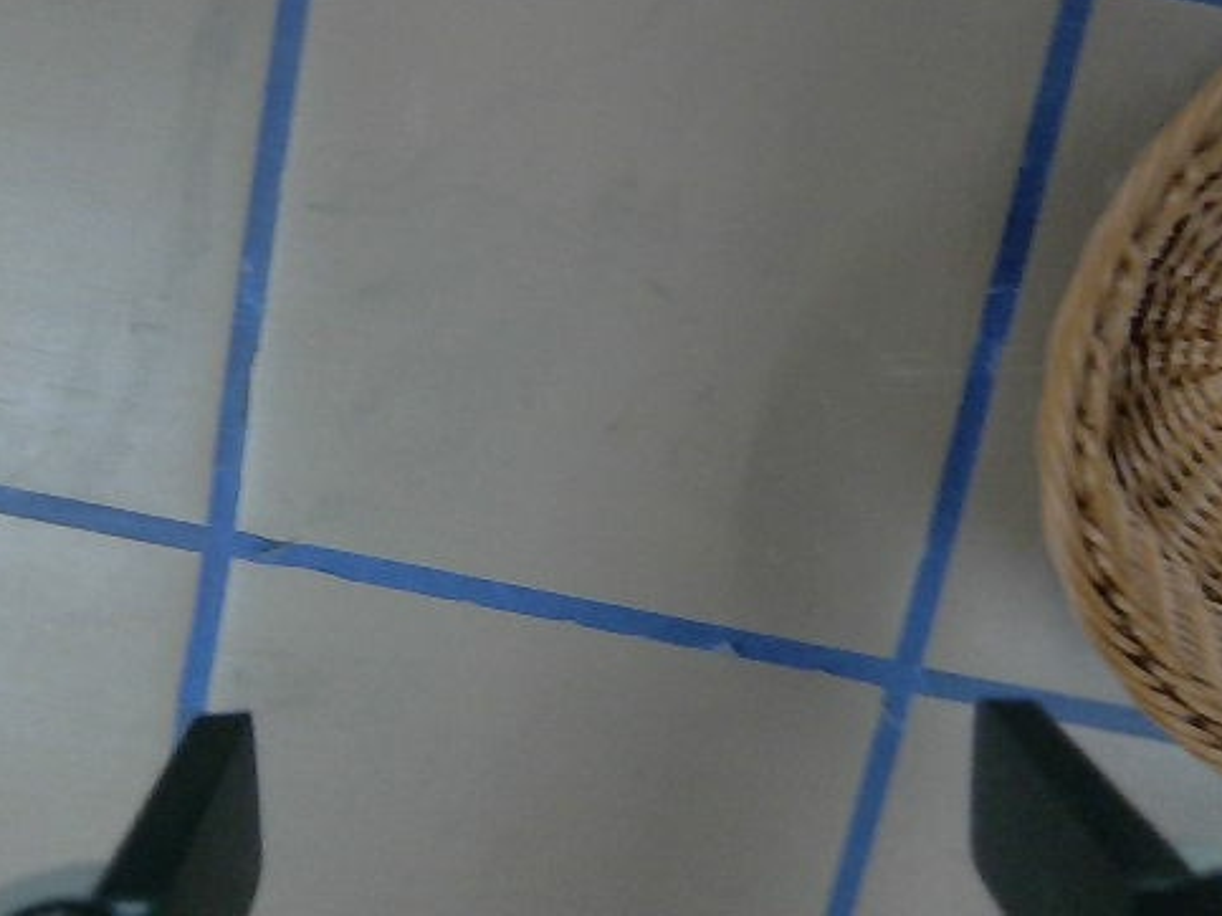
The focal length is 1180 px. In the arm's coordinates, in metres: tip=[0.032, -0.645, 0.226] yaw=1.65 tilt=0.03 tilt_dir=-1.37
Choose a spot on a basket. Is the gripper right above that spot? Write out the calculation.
Basket: at (1182, 416)
Where the gripper would land: (582, 405)
Error right in the image ≈ 0.186 m
Error up in the image ≈ -0.005 m
Image right, in the arm's axes = (cos(yaw), sin(yaw)) = (cos(1.65), sin(1.65)) = (-0.079, 0.997)
Image up, in the arm's axes = (-sin(yaw), cos(yaw)) = (-0.997, -0.079)
Move = error right · image right + error up · image up = 0.186 · (-0.079, 0.997) + (-0.005) · (-0.997, -0.079) = (-0.010, 0.186) m
Target = tip + move = (0.032, -0.645) + (-0.010, 0.186) = (0.022, -0.459) m
Length of the move = √((-0.010)² + 0.186²) = 0.186 m
Lined up (within 0.02 m)? 0.186 ≥ 0.02, so no
